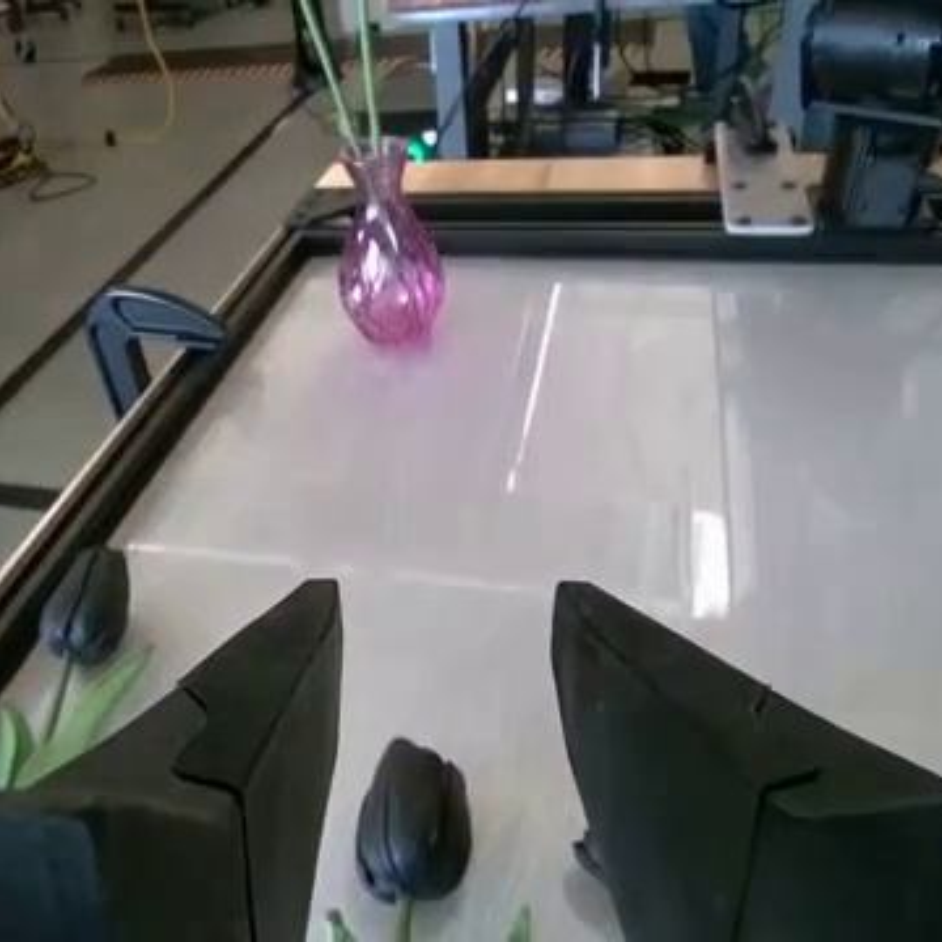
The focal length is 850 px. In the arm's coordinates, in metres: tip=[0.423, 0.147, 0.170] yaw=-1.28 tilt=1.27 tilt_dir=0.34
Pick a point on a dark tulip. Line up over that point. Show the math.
Dark tulip: at (414, 817)
Spot straight below the gripper: below the picture
Offset right in the picture ~ -0.023 m
Offset up in the picture ~ 0.059 m
Picture right, in the arm's axes = (cos(yaw), sin(yaw)) = (cos(-1.28), sin(-1.28)) = (0.287, -0.958)
Picture up, in the arm's axes = (-sin(yaw), cos(yaw)) = (0.958, 0.287)
Move = offset right * picture right + offset up * picture up = -0.023 * (0.287, -0.958) + 0.059 * (0.958, 0.287) = (0.050, 0.039) m
Goal = tip + move = (0.423, 0.147) + (0.050, 0.039) = (0.473, 0.186) m
Distance to move = sqrt(0.050**2 + 0.039**2) = 0.063 m
Already lined up (within 0.02 m)? 0.063 >= 0.02, so no
